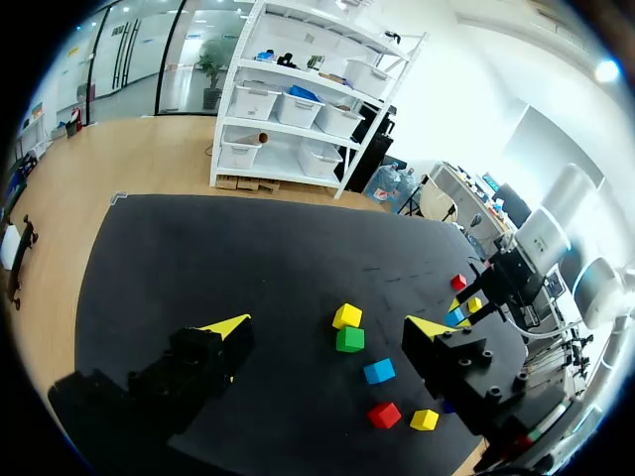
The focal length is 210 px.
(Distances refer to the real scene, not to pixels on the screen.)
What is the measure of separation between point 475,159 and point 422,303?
3304 millimetres

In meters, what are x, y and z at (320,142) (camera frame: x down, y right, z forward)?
(-0.899, -0.056, 1.724)

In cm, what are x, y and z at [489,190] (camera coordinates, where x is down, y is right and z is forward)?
(-67.9, 213.9, 207.7)

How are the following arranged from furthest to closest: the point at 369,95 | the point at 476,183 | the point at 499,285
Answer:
1. the point at 476,183
2. the point at 369,95
3. the point at 499,285

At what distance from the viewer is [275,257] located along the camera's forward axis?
34.1 centimetres

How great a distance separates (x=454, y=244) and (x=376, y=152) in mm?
1428

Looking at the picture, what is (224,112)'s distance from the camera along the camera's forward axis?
102.9 centimetres

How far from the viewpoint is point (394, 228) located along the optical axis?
0.559 m

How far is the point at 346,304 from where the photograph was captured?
0.985 feet

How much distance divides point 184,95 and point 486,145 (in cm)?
468.2

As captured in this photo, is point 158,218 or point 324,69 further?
point 324,69

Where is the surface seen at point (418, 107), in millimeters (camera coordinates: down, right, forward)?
(-1617, 1090, 1948)

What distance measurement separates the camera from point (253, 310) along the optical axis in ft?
0.871

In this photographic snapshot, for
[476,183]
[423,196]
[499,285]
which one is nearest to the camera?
[499,285]

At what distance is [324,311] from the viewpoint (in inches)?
12.24

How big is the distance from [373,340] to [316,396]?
13.3cm

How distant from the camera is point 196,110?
2194 millimetres

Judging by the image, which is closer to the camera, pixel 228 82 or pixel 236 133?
pixel 228 82

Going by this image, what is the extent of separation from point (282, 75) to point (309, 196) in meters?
1.107

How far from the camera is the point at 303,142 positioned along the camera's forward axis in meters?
1.699

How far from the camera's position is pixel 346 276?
14.86 inches

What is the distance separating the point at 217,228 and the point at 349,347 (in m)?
0.286
